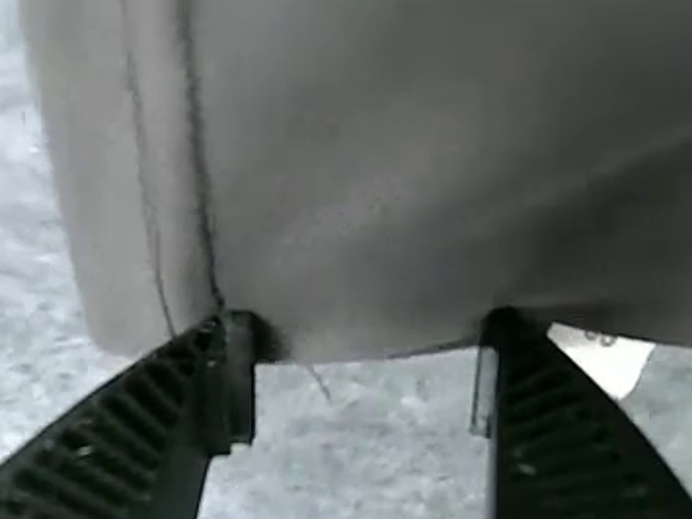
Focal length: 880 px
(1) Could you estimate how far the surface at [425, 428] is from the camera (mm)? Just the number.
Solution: 147
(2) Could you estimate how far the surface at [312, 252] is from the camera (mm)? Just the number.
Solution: 126
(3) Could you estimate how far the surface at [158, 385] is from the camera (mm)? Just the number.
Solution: 111
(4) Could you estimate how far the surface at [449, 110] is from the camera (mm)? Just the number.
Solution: 116
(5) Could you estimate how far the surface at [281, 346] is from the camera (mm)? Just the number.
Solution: 134
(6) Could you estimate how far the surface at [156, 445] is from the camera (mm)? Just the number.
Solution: 100
